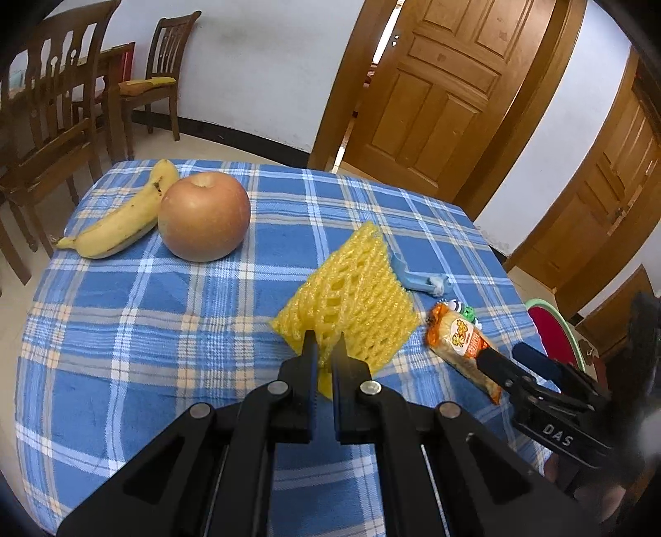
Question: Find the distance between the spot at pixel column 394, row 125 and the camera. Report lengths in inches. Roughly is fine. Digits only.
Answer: 52

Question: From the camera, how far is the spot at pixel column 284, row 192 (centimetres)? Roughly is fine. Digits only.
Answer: 27

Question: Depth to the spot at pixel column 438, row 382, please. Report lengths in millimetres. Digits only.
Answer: 176

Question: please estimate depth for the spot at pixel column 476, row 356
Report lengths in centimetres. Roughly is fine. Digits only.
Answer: 16

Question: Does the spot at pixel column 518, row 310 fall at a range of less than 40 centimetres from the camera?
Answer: Yes

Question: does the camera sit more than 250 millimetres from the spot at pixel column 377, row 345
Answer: No

